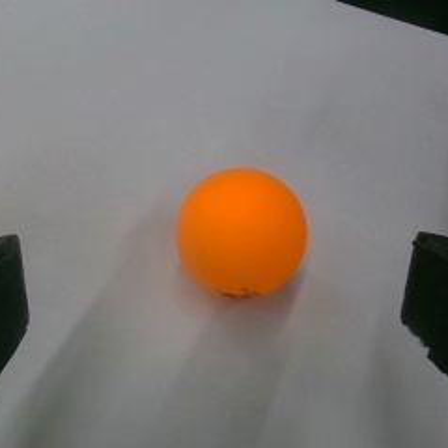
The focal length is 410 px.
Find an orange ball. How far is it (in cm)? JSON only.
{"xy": [241, 221], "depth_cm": 10.9}
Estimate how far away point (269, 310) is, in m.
0.13
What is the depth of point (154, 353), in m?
0.12
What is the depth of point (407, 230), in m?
0.16
